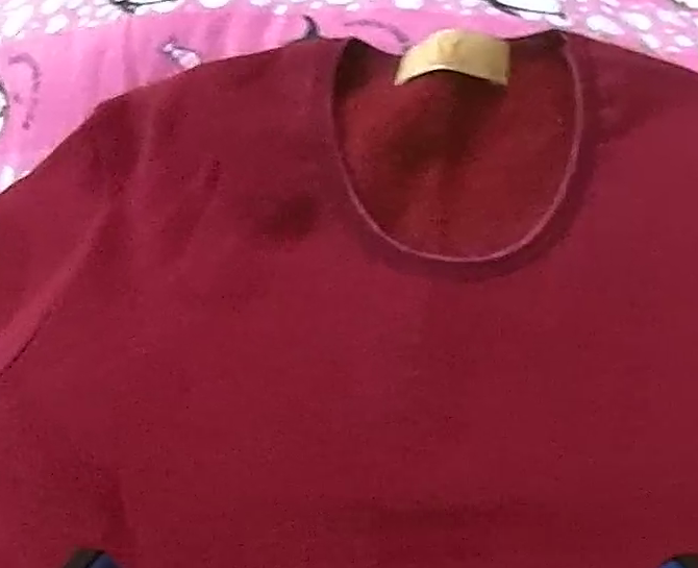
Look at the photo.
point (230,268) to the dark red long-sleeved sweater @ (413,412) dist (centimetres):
9.0
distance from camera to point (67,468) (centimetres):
19.0
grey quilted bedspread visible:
no
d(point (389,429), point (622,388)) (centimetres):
7.2
